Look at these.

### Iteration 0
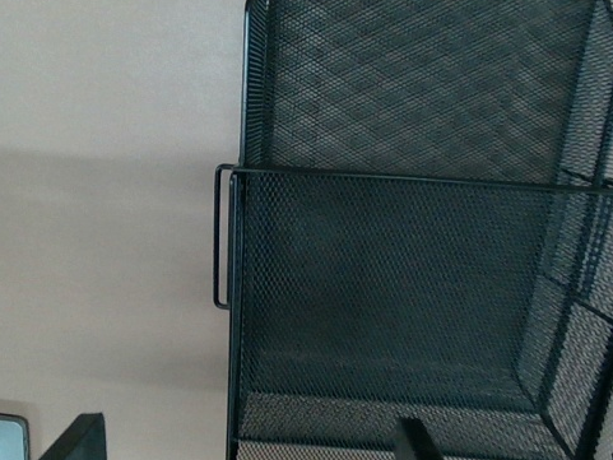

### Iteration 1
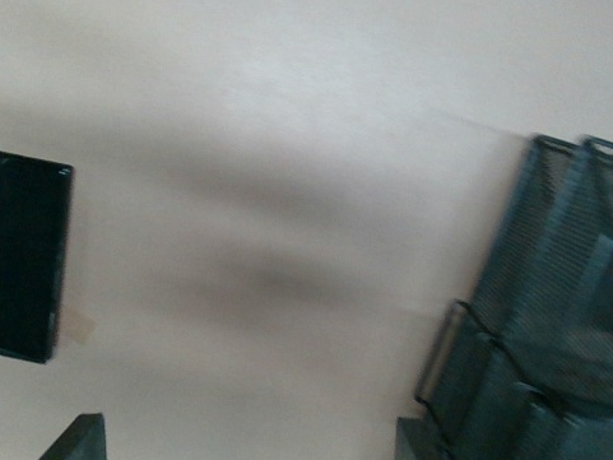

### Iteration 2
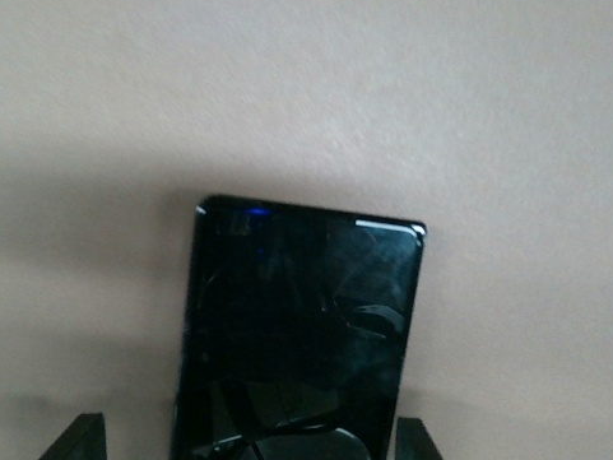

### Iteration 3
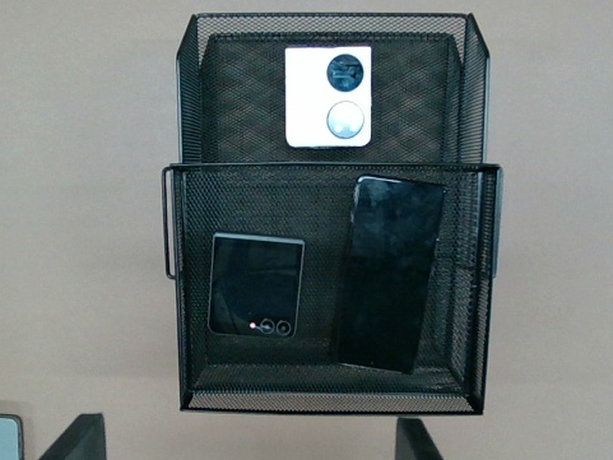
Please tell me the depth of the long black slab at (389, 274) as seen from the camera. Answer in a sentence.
The depth is 16.0in.

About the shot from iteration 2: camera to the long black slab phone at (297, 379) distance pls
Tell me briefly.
Roughly 6.0in from the viewpoint.

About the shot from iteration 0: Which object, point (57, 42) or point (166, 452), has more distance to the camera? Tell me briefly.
point (166, 452)

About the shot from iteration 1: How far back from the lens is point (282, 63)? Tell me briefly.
13.7in, roughly.

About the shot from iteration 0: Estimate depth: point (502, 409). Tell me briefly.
Roughly 16.0in.

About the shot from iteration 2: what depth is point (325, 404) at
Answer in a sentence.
Point (325, 404) sits about 6.1in away.

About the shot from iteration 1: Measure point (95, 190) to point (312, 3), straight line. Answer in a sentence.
They're about 8.1in apart.

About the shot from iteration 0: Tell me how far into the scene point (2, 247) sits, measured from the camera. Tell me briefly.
Depth: 17.2in.

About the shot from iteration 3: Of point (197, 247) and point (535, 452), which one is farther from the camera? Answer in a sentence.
Point (535, 452) is the farther one.

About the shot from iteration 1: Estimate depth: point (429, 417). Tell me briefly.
15.4in from the camera.

